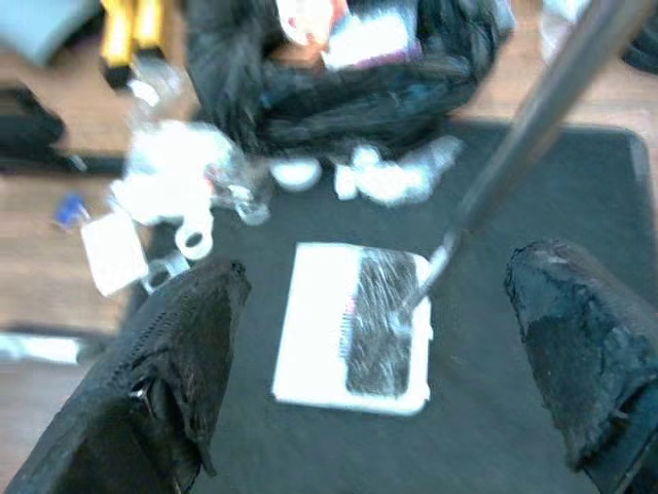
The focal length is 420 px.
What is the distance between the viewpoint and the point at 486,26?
501 mm

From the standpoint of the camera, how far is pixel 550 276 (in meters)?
0.08

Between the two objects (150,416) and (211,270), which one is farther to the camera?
(211,270)

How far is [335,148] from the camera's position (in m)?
0.57

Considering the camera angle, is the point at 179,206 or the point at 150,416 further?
the point at 179,206

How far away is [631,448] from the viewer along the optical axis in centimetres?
6.4

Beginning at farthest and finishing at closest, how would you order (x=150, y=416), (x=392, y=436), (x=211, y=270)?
(x=392, y=436) > (x=211, y=270) > (x=150, y=416)

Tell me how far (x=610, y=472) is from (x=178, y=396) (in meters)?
0.07

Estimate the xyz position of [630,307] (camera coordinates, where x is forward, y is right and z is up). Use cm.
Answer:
(6.7, 4.8, -1.0)

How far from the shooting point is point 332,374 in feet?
1.63

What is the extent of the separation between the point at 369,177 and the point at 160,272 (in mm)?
322

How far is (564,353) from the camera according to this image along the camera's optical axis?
0.249 feet

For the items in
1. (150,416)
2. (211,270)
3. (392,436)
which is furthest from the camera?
(392,436)

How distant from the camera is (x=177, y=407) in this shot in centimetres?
6.5

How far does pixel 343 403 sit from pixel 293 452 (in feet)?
0.26

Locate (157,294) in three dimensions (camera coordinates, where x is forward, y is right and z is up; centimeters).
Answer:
(8.6, -3.5, -1.1)

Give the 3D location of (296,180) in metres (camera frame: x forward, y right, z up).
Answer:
(0.591, -0.046, 0.088)

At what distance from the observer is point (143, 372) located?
0.06m

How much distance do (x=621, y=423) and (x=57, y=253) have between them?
0.76 meters

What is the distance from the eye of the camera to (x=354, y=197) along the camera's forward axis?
59.6 centimetres

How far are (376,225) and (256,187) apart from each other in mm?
180

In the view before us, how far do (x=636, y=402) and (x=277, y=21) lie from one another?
61.4 centimetres
